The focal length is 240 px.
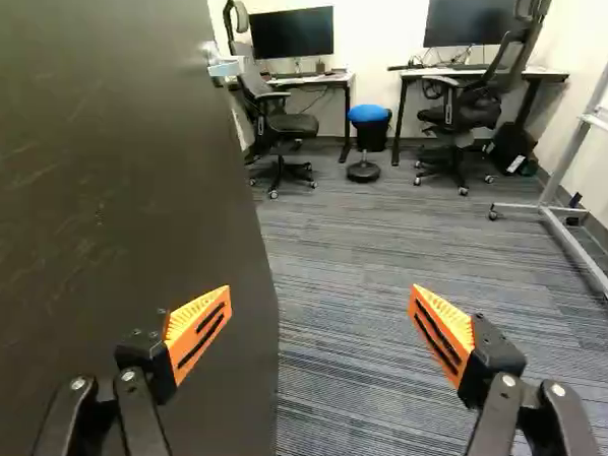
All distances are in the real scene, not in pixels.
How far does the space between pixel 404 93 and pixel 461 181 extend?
1.08 m

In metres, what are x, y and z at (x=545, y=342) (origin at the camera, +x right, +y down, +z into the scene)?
(1.016, 0.483, 0.935)

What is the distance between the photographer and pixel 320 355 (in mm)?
994

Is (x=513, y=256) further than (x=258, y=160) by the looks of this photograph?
No

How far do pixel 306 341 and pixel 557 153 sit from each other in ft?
7.79

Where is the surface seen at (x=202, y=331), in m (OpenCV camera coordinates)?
(-0.065, 0.066, 0.154)

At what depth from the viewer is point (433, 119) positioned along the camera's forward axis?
189.8cm

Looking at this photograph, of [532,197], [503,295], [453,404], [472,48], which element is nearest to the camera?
[453,404]

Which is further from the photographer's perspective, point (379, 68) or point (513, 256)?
point (379, 68)

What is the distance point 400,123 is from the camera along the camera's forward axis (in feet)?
8.39

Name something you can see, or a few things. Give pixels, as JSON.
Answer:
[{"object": "silver metal handle", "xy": [221, 68]}]

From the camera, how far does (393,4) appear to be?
2210mm

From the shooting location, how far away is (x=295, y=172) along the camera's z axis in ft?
7.69

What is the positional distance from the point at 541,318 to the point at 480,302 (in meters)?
0.25

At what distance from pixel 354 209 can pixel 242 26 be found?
150.3cm

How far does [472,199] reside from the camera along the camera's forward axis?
184.1 centimetres

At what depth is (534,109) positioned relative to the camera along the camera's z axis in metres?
2.14

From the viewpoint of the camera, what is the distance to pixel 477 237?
1.49 m
